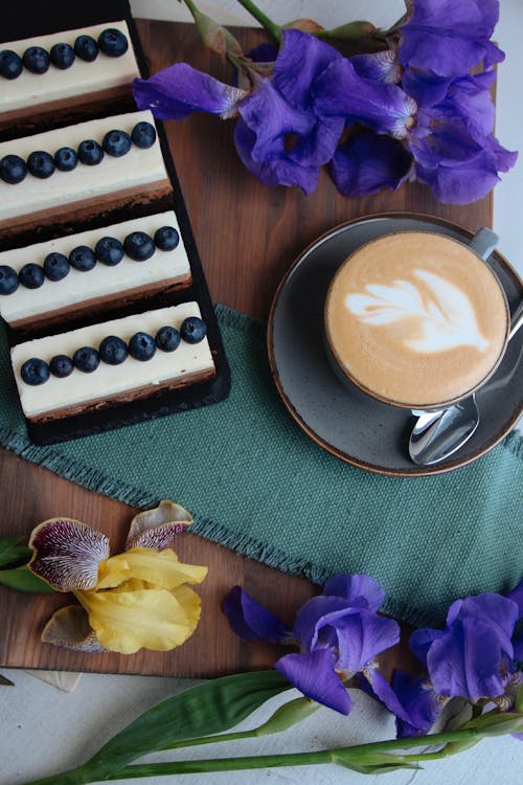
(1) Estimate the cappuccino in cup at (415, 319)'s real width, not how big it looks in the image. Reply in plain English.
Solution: Just about 0.101 meters.
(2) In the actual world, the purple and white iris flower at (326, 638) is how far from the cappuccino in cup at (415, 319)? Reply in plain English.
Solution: It comes to 0.193 meters.
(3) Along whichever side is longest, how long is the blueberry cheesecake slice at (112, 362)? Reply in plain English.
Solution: Around 0.112 meters long.
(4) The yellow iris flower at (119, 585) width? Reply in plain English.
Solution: About 0.099 meters, judging by the image.
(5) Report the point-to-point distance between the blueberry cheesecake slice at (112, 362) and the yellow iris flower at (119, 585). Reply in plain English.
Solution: Close to 0.130 meters.
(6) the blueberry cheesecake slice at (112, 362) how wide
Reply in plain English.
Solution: 0.047 meters, roughly.
